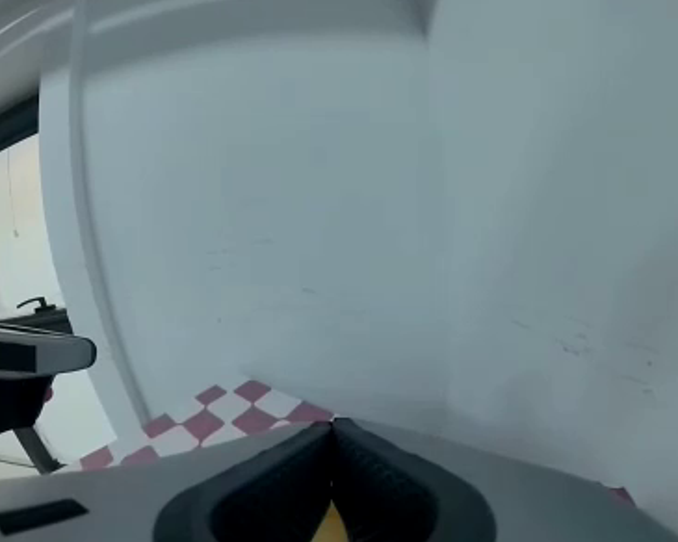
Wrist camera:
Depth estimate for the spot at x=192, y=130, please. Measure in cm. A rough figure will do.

58 cm

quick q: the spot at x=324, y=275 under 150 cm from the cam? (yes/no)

yes

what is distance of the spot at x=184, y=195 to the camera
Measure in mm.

606 mm

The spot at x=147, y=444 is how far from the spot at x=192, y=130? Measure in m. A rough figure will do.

0.68 m

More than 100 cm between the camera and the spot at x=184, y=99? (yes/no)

no

